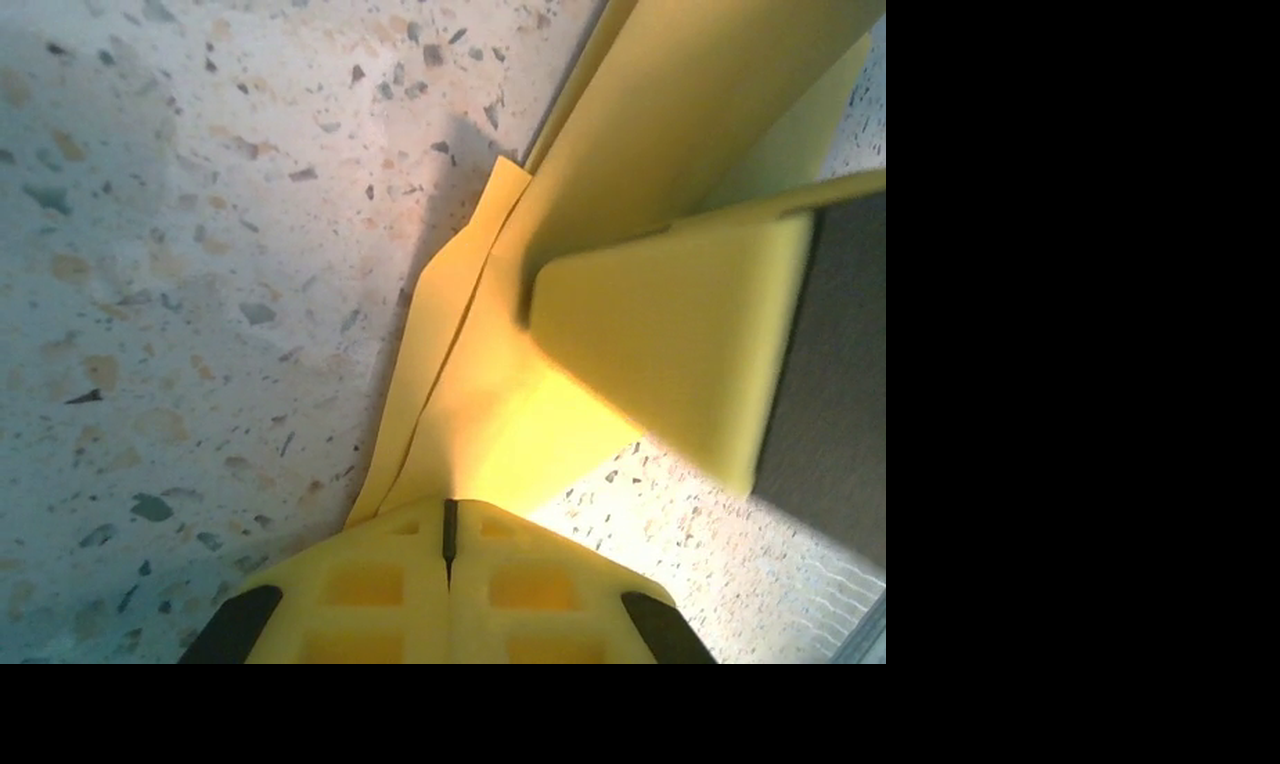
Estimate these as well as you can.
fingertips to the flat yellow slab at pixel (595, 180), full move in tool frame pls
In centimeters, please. right by 2.4, then up by 5.4, then forward by 2.7
